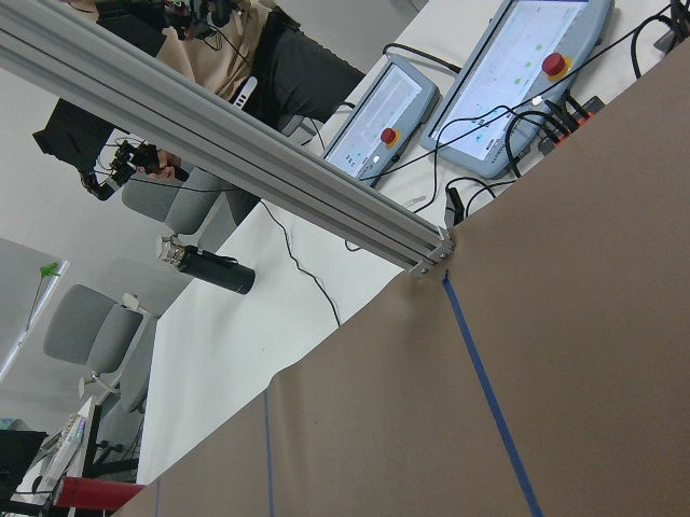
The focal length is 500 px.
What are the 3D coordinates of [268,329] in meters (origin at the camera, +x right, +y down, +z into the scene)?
(-0.174, 0.163, 1.124)

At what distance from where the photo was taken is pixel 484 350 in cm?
53.4

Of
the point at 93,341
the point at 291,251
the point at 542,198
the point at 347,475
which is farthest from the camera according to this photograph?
the point at 93,341

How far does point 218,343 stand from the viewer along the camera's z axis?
1301 millimetres

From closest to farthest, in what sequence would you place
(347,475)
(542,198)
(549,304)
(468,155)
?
(549,304) → (542,198) → (347,475) → (468,155)

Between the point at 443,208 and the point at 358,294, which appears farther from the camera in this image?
the point at 358,294

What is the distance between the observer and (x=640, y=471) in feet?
1.260

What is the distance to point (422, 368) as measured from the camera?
59.2cm

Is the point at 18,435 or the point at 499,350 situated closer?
the point at 499,350

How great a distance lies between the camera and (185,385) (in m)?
1.361

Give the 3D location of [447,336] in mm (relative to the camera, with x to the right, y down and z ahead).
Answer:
(118, 93, 579)

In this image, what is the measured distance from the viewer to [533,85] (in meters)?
0.722

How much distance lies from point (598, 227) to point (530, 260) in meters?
0.075

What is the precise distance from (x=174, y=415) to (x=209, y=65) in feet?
3.299

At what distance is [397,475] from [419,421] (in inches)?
2.58

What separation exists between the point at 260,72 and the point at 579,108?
1.088 m

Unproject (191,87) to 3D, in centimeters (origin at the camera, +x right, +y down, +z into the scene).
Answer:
(-13.3, -14.5, 42.7)

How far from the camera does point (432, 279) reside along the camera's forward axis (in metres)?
0.629

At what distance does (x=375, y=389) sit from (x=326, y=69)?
1054mm

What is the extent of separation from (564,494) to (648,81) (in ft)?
1.327

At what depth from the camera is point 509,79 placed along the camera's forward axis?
767mm

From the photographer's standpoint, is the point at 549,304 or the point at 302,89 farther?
the point at 302,89

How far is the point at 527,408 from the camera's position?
1.553 feet
